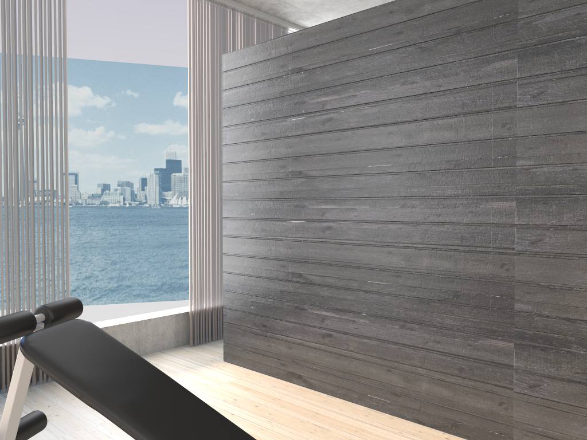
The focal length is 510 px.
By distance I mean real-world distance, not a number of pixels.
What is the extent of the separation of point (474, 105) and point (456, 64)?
222mm

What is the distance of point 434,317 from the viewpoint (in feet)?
8.13

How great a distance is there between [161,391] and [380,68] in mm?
1895

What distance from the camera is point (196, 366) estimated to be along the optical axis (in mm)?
3455

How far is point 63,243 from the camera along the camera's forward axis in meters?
3.21

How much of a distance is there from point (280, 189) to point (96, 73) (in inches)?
1214

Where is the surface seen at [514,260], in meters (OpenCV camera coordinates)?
(0.96, 0.18, 2.22)

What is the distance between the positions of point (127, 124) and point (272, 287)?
30.2 metres

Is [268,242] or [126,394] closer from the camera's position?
[126,394]

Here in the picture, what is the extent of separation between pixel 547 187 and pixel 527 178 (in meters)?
0.09

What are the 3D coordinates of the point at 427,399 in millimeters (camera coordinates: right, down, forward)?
(664, 885, 2511)

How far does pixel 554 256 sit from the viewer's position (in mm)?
2111

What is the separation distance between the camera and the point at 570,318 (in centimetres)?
207

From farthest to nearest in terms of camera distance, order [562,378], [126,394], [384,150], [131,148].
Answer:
[131,148] → [384,150] → [562,378] → [126,394]

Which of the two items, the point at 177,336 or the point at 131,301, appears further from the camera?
the point at 131,301

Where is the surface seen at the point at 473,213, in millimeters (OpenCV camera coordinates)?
(828, -28, 2334)

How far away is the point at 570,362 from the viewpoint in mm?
2073

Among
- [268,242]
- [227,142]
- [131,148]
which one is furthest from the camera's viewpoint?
[131,148]

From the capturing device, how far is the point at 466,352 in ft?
7.77

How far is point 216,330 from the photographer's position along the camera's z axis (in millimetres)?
4111

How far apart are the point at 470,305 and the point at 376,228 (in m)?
0.62

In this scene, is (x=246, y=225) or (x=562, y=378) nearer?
(x=562, y=378)

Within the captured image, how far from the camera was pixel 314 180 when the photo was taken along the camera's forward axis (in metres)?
2.98
